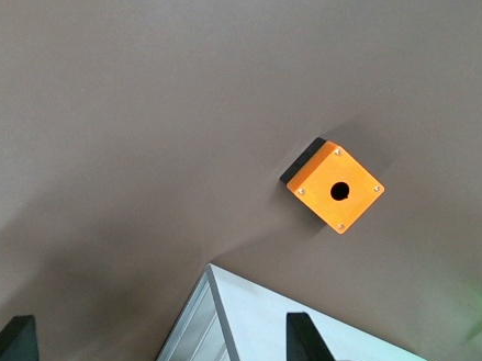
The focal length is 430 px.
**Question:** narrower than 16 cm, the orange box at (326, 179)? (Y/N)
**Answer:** Y

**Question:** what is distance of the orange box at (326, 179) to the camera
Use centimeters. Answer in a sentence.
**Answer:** The camera is 46.3 cm from the orange box at (326, 179).

